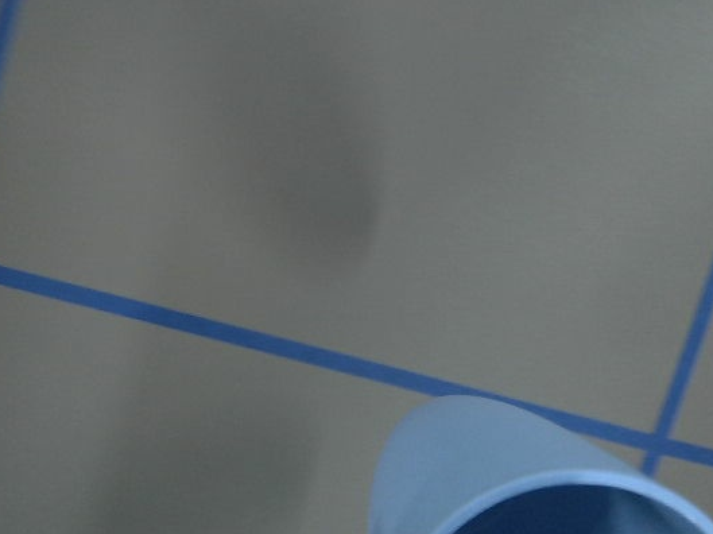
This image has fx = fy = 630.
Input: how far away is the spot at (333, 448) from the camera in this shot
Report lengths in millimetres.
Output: From the lens, the spot at (333, 448) is about 351 millimetres away.
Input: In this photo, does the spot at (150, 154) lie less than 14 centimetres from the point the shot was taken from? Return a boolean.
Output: False
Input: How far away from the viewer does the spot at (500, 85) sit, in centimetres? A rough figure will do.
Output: The z-distance from the camera to the spot at (500, 85) is 33 centimetres.
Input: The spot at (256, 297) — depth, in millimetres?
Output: Seen from the camera, the spot at (256, 297) lies at a depth of 335 millimetres.
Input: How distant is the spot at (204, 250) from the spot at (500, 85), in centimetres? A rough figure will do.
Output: The 3D distance between the spot at (500, 85) and the spot at (204, 250) comes to 18 centimetres.
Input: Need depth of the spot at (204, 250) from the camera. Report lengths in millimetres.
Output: The spot at (204, 250) is at a depth of 329 millimetres.
